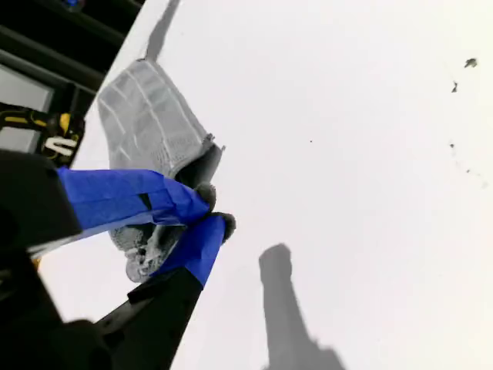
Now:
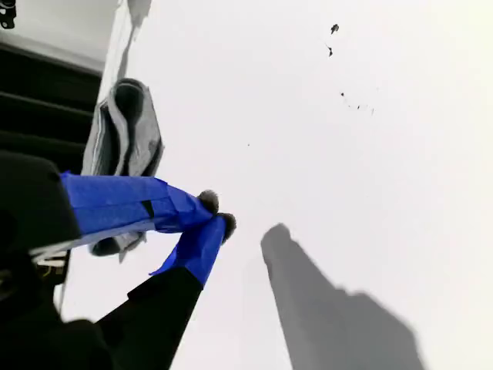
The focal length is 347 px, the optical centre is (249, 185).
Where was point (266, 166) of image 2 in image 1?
[326, 175]
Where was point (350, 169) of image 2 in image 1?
[430, 232]
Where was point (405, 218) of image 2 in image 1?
[476, 319]
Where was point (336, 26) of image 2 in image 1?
[472, 61]
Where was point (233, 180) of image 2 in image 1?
[281, 169]
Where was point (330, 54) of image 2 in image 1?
[454, 90]
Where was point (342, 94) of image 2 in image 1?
[451, 145]
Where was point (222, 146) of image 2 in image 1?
[279, 125]
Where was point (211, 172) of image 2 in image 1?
[258, 147]
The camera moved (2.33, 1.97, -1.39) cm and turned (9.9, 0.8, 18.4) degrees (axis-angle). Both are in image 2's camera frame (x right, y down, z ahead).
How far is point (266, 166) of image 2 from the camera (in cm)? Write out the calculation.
Same point in image 1: (326, 175)
Lens distortion: small
Without the rotation = (326, 175) rotated by (-9.9, -0.8, -18.4) degrees = (324, 211)
Disparity in x = 324 - 266 = 58 px
Pixels from centre = 324 - 249 = 75 px
Depth = (focal length * move right - pixels from centre * move ahead) / disparity = (347 * 2.33 - 75 * (-1.39)) / 58 = (808.51 - (-104.25)) / 58 = 912.76 / 58 = 15.7 cm
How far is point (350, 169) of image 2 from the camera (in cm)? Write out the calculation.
Same point in image 1: (430, 232)
Lens distortion: small
Without the rotation = (430, 232) rotated by (-9.9, -0.8, -18.4) degrees = (443, 232)
Disparity in x = 443 - 350 = 93 px
Pixels from centre = 443 - 249 = 194 px
Depth = (focal length * move right - pixels from centre * move ahead) / disparity = (347 * 2.33 - 194 * (-1.39)) / 93 = (808.51 - (-269.66)) / 93 = 1078.17 / 93 = 11.6 cm
